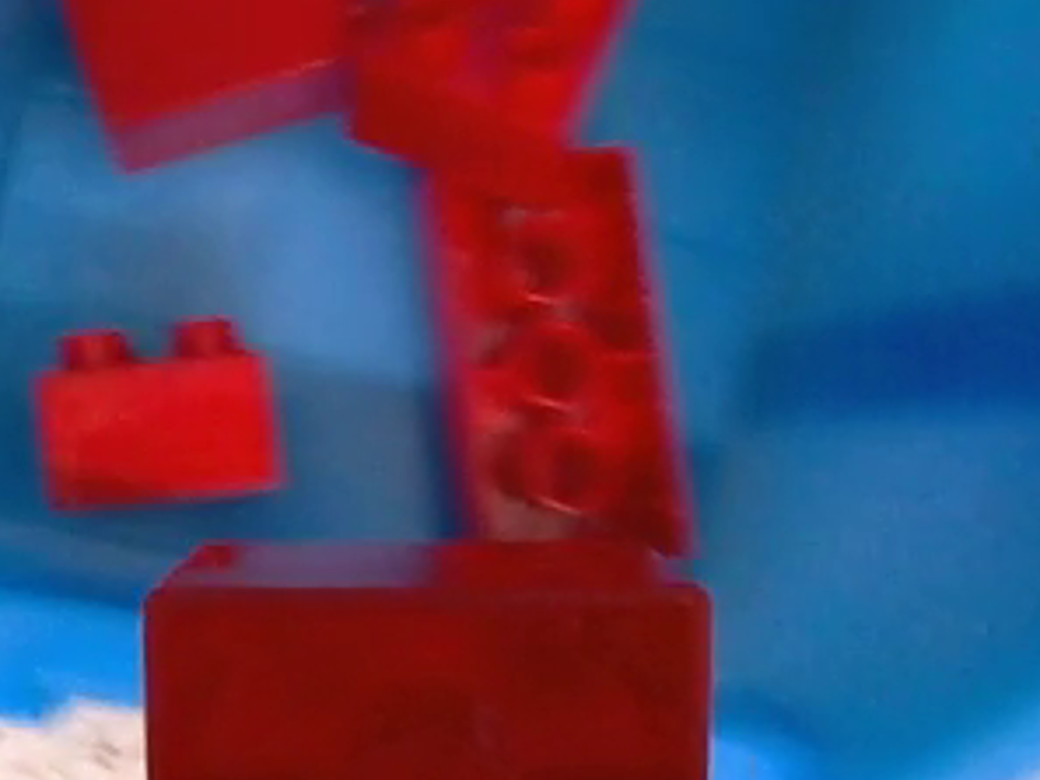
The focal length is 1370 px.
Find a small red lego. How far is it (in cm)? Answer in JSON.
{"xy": [176, 428], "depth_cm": 18.8}
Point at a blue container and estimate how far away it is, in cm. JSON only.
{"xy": [961, 75], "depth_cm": 18.3}
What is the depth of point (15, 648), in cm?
16.4
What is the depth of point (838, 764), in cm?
17.3
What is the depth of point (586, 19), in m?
0.193
